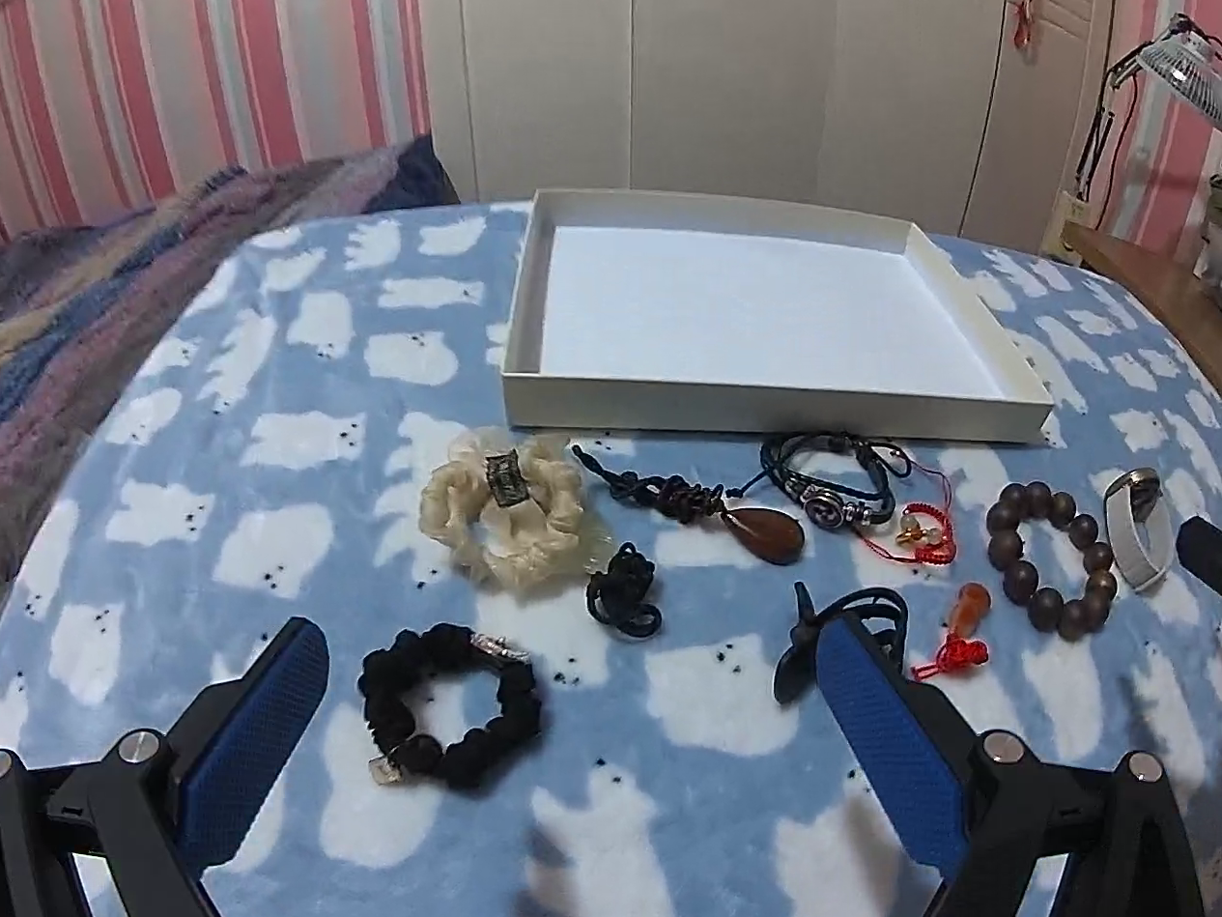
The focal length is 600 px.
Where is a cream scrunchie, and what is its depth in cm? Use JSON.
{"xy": [550, 534], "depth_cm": 23.6}
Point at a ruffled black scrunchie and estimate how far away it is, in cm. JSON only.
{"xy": [448, 648], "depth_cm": 21.2}
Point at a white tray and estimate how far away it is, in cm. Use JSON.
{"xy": [695, 312], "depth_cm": 38.0}
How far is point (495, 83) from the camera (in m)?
0.986
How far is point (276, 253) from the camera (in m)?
0.460
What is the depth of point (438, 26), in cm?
89.5
